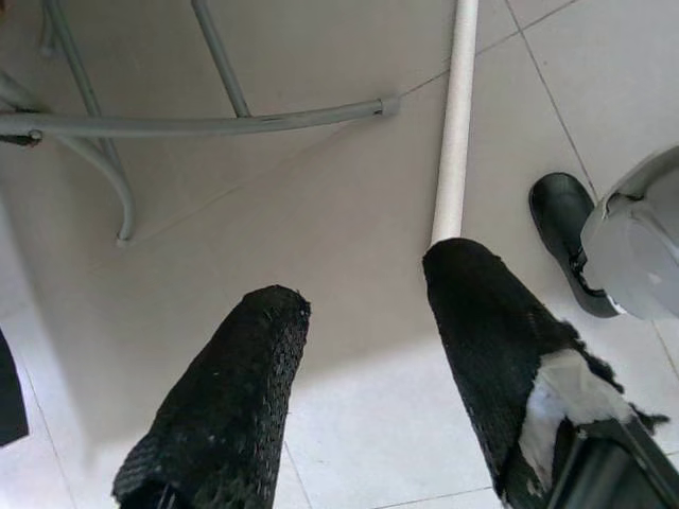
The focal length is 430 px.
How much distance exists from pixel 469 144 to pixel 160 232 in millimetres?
604

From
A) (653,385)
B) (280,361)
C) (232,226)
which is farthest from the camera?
(232,226)

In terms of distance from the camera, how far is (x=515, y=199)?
1.986ft

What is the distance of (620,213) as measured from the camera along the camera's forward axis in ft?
0.835

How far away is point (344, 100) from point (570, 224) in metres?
0.381

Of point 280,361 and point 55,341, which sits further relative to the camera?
point 55,341

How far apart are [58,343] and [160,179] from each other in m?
0.456

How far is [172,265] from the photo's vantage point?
33.50 inches

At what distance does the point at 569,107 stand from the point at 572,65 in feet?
0.181

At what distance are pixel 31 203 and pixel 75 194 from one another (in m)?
0.137

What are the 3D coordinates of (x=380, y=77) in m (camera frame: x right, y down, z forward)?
(0.056, -0.270, 0.661)

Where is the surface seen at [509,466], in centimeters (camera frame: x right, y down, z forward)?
(2.5, 3.2, 6.5)

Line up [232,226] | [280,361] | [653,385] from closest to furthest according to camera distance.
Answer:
[280,361] → [653,385] → [232,226]

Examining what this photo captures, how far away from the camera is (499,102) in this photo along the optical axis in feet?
1.983

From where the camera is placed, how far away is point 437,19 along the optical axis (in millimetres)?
625

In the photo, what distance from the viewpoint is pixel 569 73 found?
22.50 inches

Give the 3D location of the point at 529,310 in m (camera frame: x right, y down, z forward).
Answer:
(0.030, 0.009, 0.068)

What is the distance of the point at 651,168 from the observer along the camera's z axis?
235 mm

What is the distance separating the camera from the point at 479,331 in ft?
0.235

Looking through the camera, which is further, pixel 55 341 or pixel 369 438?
pixel 55 341

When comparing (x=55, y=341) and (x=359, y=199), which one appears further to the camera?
(x=55, y=341)

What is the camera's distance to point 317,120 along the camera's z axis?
634mm

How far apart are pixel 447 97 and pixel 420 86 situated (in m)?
0.044
